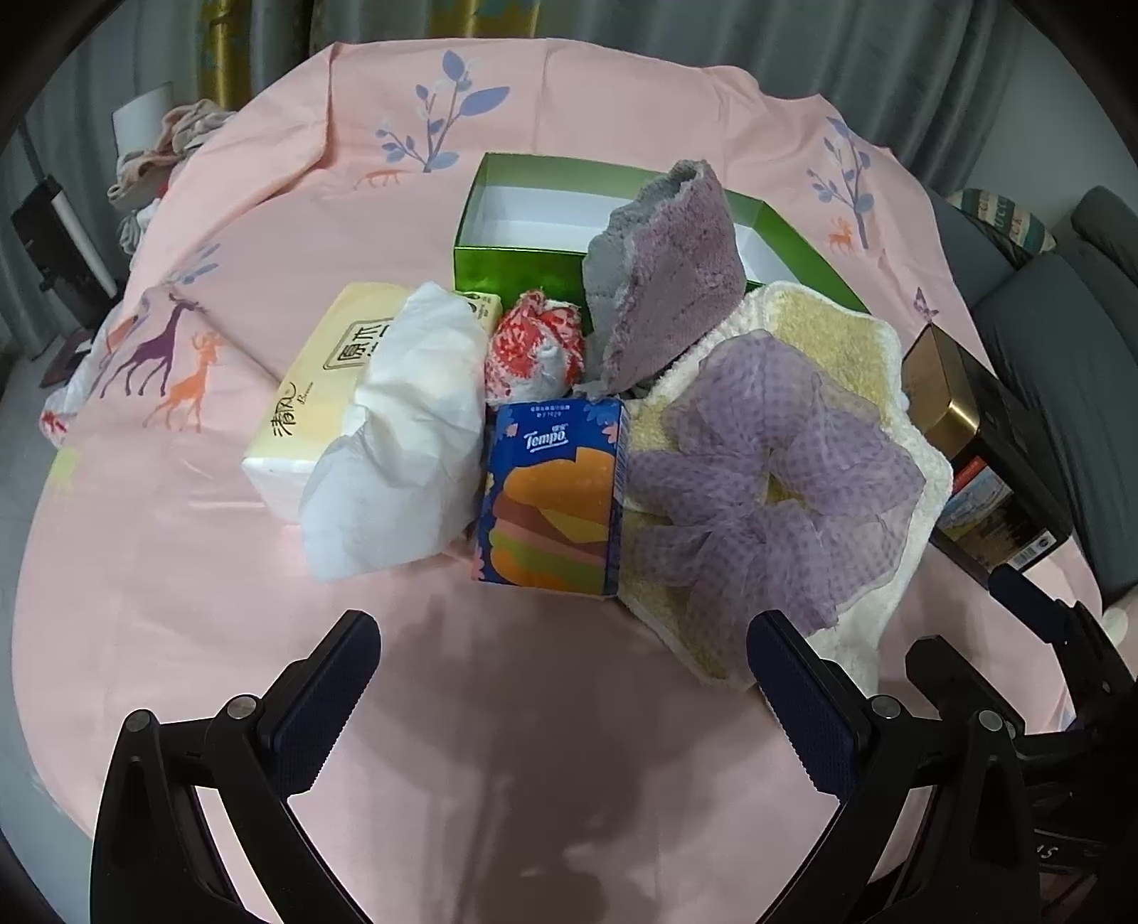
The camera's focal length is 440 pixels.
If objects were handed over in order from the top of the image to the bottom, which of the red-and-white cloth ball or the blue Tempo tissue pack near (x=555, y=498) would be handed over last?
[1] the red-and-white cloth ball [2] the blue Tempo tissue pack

[2] the blue Tempo tissue pack

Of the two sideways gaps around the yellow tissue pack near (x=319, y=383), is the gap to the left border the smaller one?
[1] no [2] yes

[2] yes

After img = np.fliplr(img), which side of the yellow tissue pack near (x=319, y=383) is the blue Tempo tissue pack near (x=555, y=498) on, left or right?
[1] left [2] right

[1] left

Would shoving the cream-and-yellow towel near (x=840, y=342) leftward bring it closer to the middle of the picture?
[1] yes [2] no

[1] yes

